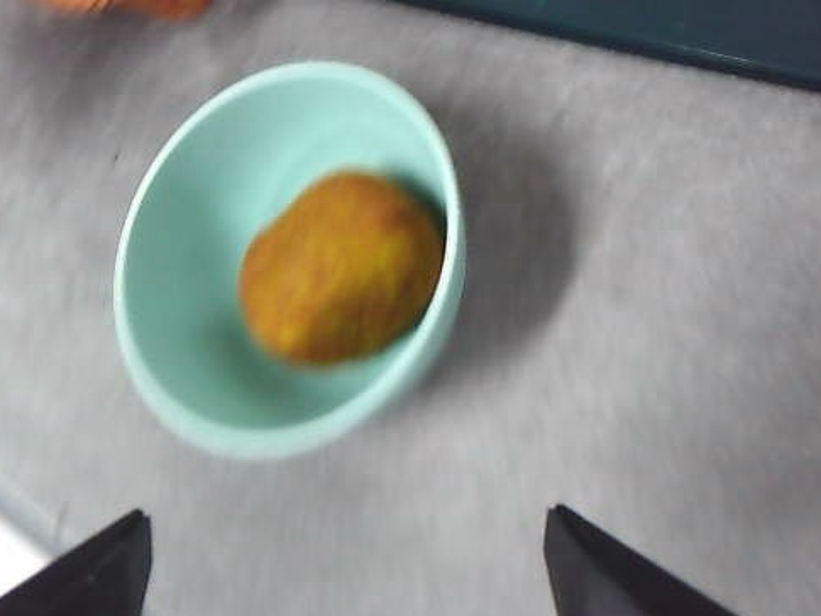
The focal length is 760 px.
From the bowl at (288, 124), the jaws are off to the right as seen in the photo.
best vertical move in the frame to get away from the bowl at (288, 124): down
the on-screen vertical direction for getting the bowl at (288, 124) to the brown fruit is down
